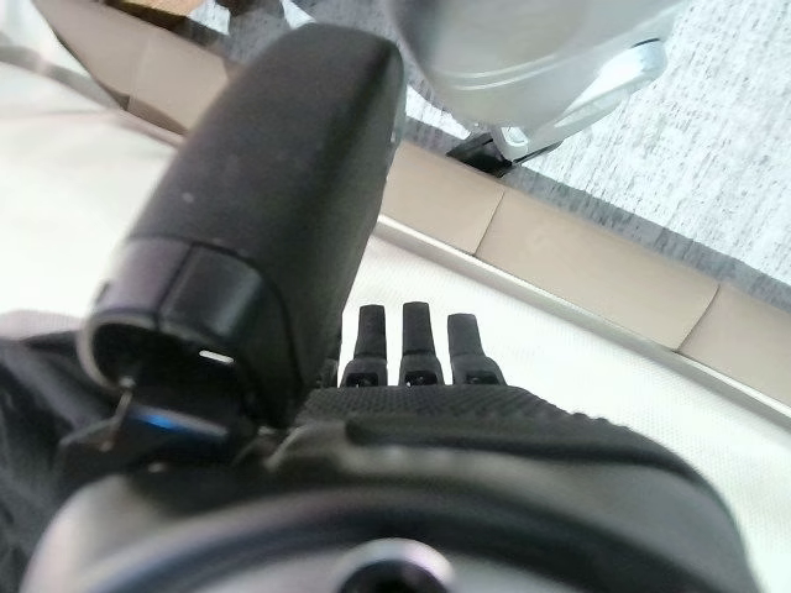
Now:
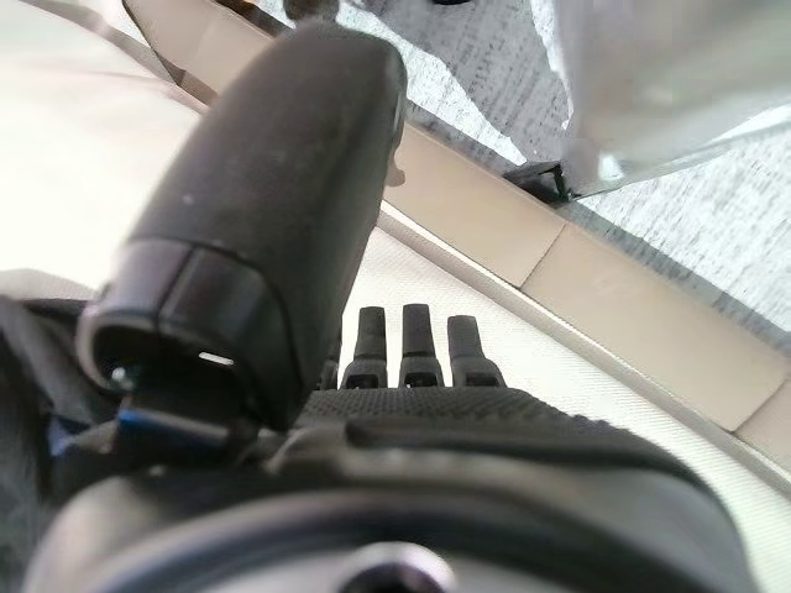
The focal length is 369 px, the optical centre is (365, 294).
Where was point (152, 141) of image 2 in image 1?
[112, 170]
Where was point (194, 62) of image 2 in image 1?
[137, 84]
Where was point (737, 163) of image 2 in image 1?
[658, 108]
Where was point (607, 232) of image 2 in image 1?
[552, 190]
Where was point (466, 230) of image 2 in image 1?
[420, 209]
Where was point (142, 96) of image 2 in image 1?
[94, 129]
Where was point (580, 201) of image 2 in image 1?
[524, 165]
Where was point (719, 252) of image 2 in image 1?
[655, 192]
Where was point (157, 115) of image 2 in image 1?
[111, 145]
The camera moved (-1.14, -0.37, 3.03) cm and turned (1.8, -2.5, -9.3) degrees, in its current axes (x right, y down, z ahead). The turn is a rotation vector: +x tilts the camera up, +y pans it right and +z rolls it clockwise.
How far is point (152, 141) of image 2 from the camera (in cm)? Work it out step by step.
Match in image 1: (112, 170)
Lens distortion: small
Corrected for the turn = (112, 170) rotated by (-1.8, 2.5, 9.3) degrees = (159, 150)
Disparity in y = 150 - 141 = 9 px, too small to triangulate
Depth: about 32.9 cm
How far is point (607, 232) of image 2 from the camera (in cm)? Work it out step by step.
Match in image 1: (552, 190)
Lens distortion: small
Corrected for the turn = (552, 190) rotated by (-1.8, 2.5, 9.3) degrees = (585, 233)
Disparity in x = 585 - 607 = -22 px
Pixels from centre = 585 - 365 = 220 px
Depth = (focal length * move right - pixels from centre * move ahead) / disparity = (369 * (-1.14) - 220 * 3.03) / (-22) = (-420.66 - 666.6) / (-22) = -1087.26 / (-22) = 49.4 cm
